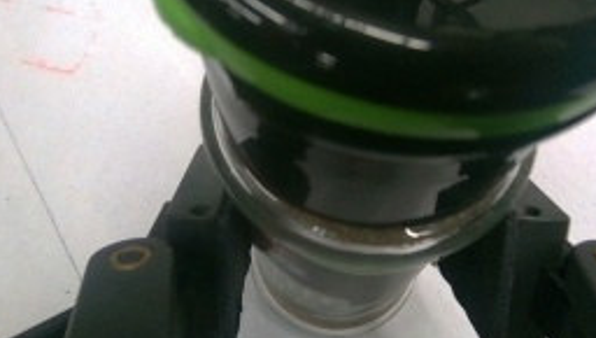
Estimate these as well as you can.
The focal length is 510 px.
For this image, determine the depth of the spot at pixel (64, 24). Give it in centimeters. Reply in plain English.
The estimated depth of the spot at pixel (64, 24) from the camera is 16.6 cm.
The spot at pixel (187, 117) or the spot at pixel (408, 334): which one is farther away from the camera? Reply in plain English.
Of the spot at pixel (187, 117) and the spot at pixel (408, 334), the one sitting further away is the spot at pixel (187, 117).
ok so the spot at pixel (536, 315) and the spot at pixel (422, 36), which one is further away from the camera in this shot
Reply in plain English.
Between the spot at pixel (422, 36) and the spot at pixel (536, 315), the one that lies farther from the camera is the spot at pixel (536, 315).
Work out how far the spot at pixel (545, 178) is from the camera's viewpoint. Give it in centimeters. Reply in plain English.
Relative to the camera, the spot at pixel (545, 178) sits at a depth of 14.4 cm.
